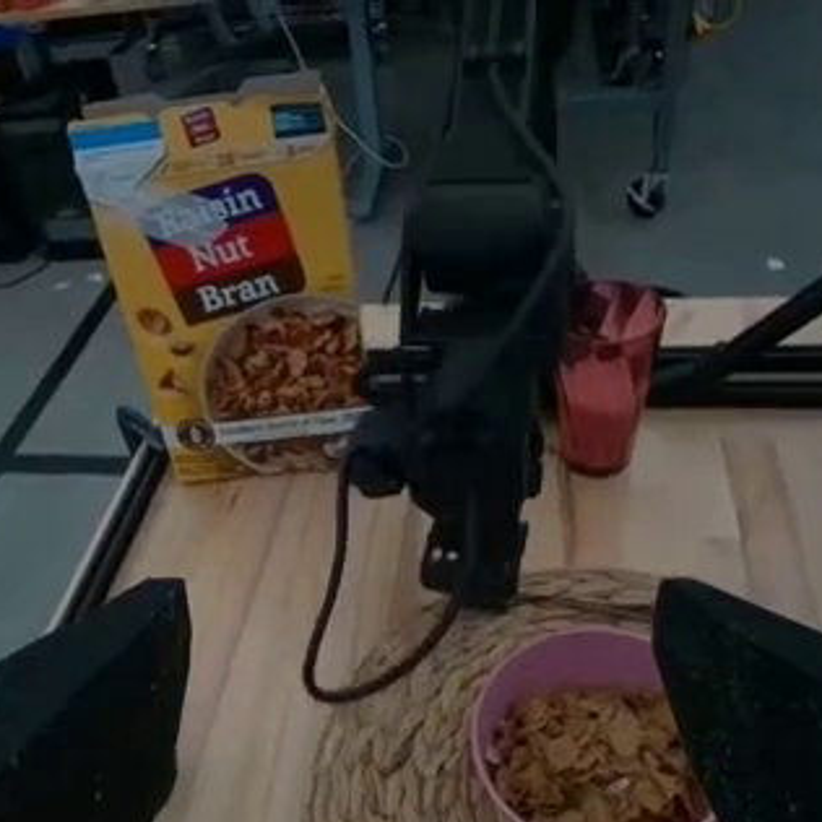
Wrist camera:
> In the picture, is the pink bowl at 586,659 further left or further right than the cereal box at 212,172?
right
> In the camera image, is the pink bowl at 586,659 up or down from the cereal box at 212,172?
down
> Is the cereal box at 212,172 too wide to fit between gripper fingers that open to 9 cm?
yes
